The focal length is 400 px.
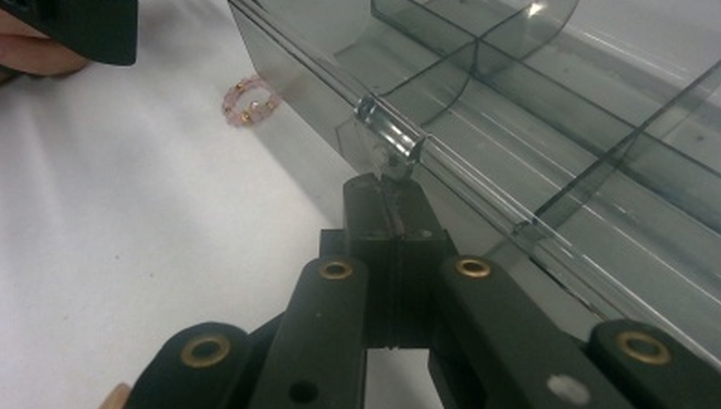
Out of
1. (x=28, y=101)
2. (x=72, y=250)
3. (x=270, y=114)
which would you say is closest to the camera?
(x=72, y=250)

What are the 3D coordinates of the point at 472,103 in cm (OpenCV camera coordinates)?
(4.3, -3.9, 15.4)

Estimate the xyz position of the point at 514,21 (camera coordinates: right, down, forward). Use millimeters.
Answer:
(57, -68, 149)

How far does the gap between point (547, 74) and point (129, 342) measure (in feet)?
0.580

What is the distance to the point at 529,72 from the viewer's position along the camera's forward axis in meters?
0.161

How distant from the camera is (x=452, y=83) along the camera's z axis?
0.157 metres

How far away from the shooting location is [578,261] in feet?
0.359

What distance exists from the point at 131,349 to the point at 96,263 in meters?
0.037

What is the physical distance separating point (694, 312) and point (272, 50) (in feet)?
0.462

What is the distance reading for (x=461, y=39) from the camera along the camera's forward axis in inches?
6.79

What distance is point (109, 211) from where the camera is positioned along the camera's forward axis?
14.6 centimetres

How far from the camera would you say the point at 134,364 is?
0.113 metres

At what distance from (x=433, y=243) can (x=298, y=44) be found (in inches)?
2.78

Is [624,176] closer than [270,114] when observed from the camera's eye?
Yes

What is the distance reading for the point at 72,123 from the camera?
0.574 feet

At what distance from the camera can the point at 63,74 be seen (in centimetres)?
19.7

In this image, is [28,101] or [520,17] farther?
[28,101]

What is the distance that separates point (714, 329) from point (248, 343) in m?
0.117

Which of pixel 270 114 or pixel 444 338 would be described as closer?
pixel 444 338

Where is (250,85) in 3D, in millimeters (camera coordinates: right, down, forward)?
(-49, -53, 177)

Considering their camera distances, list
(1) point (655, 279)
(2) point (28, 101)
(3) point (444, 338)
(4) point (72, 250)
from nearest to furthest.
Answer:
(3) point (444, 338)
(1) point (655, 279)
(4) point (72, 250)
(2) point (28, 101)

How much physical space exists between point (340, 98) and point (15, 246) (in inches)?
5.32

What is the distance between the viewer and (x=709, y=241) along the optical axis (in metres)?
0.116
